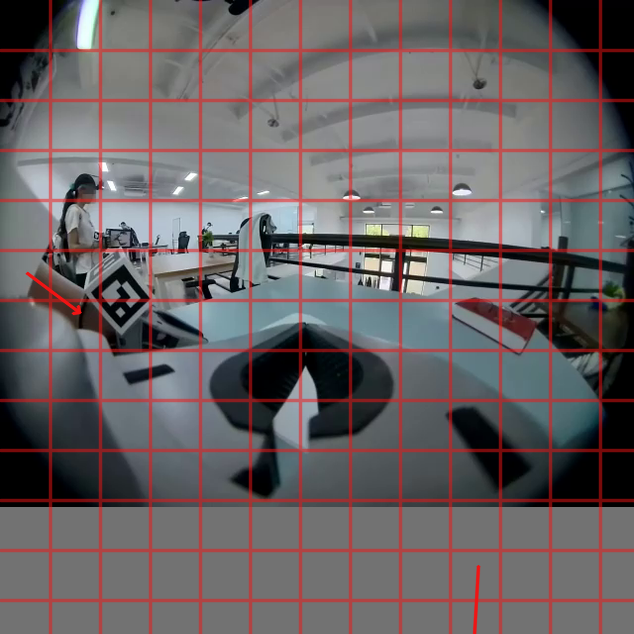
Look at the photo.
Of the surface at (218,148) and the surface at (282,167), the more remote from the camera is the surface at (282,167).
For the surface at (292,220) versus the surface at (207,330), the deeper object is the surface at (292,220).
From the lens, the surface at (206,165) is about 2.25m away.
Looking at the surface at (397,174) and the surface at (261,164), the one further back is the surface at (397,174).
